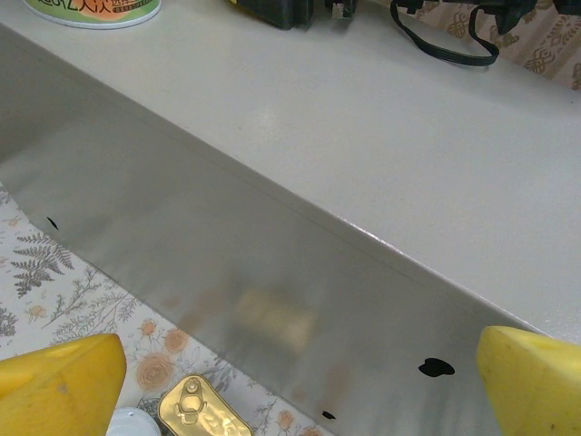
Operator: How far off is point (341, 144) from whoever took this picture? Reply in plain English.
Robot: By my estimate, point (341, 144) is 17.3 centimetres from the camera.
Operator: What's the depth of point (483, 148) in this frame? Reply in plain English.
Robot: The range from the camera to point (483, 148) is 19.2 centimetres.
Operator: What's the depth to the gold tin seen at (203, 413)? Reply in plain English.
Robot: The distance from the camera to the gold tin seen at (203, 413) comes out to 35.5 centimetres.
Operator: camera-to-point (465, 77) minus camera-to-point (501, 306)? Reply in plain English.
Robot: How much farther point (465, 77) is than point (501, 306) from the camera: 9.8 centimetres.
